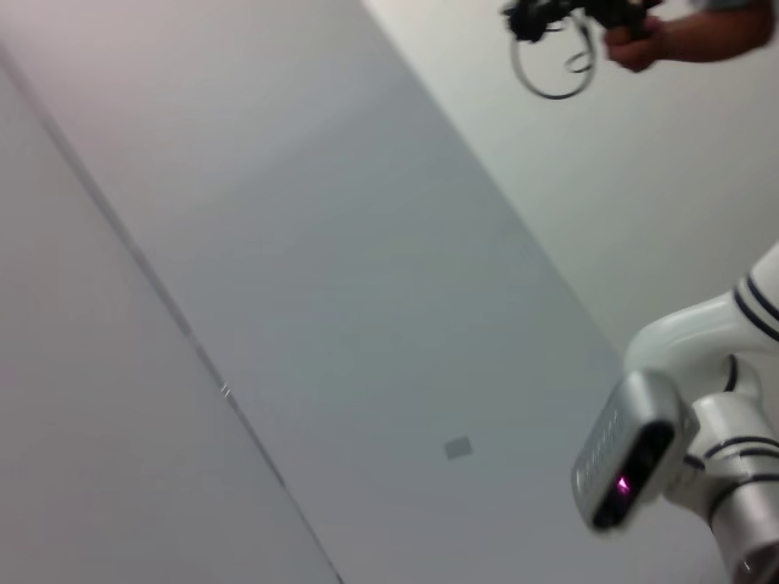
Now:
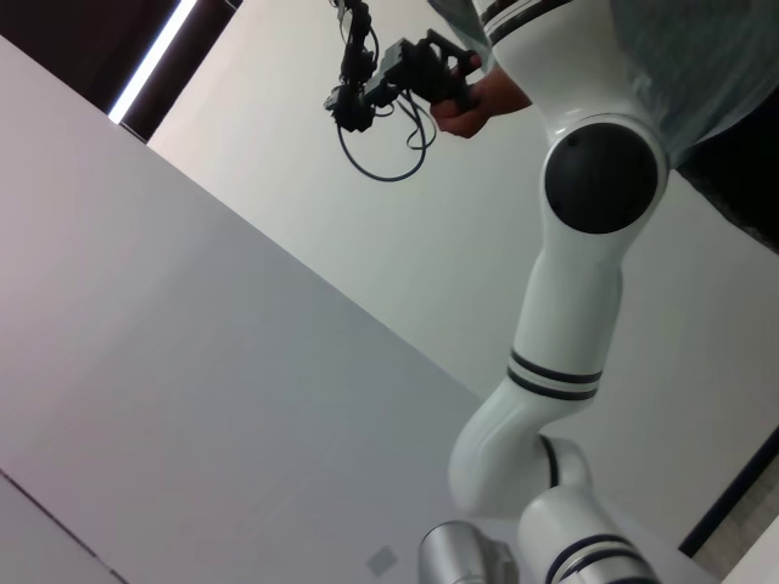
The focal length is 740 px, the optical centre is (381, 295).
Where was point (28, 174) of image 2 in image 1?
out of view
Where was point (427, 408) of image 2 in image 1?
[548, 328]
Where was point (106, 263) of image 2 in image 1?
[283, 83]
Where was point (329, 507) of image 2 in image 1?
[422, 385]
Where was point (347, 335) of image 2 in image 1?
[493, 232]
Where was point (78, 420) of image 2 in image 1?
[216, 225]
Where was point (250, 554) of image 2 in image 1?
[336, 400]
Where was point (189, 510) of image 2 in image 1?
[293, 341]
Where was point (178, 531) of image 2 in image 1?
[278, 356]
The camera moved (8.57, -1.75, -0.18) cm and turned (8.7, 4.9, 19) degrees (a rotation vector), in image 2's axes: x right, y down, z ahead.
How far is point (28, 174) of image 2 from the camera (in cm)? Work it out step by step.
In image 1: out of view, so can't triangulate
Estimated depth ≈ 94.3 cm
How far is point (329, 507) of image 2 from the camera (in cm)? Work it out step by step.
In image 1: (422, 385)
Lens distortion: small
Corrected for the turn = (422, 385) rotated by (-8.7, -4.9, -19) degrees = (407, 491)
Parallax in x = 407 - 329 = 78 px
Pixels from centre = 407 - 381 = 26 px
Depth = (focal length * move right - pixels from centre * move ahead) / parallax = (740 * 8.57 - 26 * (-0.18)) / 78 = (6341.8 - (-4.68)) / 78 = 6346.48 / 78 = 81.4 cm
